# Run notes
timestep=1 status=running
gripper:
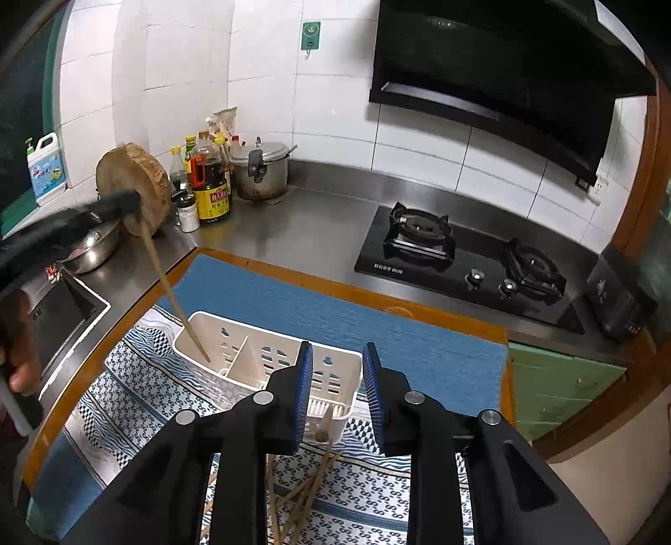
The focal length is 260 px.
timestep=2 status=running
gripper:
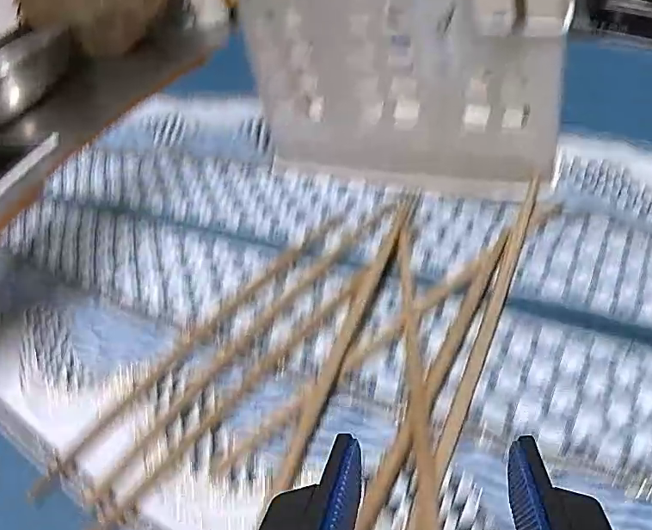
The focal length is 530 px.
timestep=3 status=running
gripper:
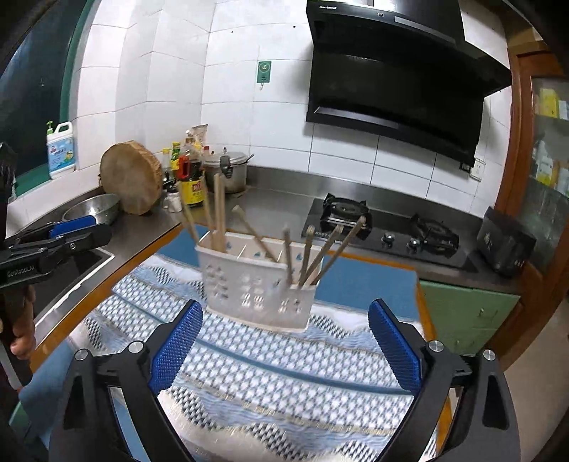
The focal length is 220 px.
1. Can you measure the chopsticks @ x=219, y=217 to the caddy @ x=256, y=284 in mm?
124
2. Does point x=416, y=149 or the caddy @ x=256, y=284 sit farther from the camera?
point x=416, y=149
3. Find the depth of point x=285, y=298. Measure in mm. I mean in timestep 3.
328
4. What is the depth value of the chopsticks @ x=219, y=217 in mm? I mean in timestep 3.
346
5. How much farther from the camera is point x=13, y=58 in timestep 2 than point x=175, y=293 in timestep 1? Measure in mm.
344
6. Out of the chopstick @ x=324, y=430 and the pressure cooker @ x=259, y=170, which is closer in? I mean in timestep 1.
chopstick
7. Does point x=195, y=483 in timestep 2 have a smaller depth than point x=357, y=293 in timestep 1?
Yes
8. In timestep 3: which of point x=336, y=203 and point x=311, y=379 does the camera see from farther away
point x=336, y=203
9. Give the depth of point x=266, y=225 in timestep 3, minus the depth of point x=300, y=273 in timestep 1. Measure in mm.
203
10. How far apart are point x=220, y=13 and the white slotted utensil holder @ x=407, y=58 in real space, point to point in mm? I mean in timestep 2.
661
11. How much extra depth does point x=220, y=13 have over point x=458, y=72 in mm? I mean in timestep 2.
544
